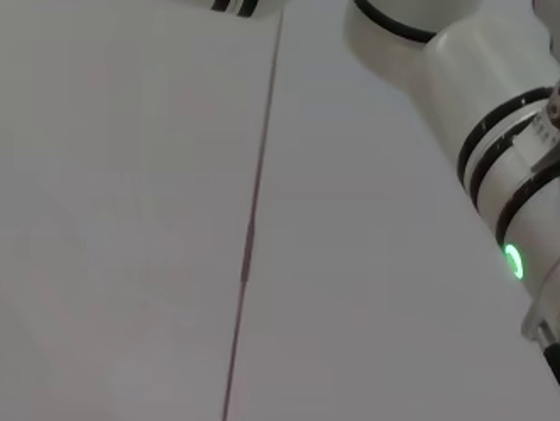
- Report the point-to-point distance between pixel (420, 156) and pixel (291, 322). I need it in centimeters. Roughly is fine. Write numbers in words.
- Seventeen centimetres.
- How far apart are pixel (535, 391) and pixel (75, 406) in real space, point to point? I need it in centimeters. Roughly is fine. Write numbers in words.
- Thirty-eight centimetres.
- Guess how far pixel (395, 112) is from the lens. I need it in centimeters. Roughly is fine. Write numbers in words.
- Eighty-one centimetres.
- Say whether pixel (291, 322) is located less than 100 centimetres from the camera that shot this.
- Yes.
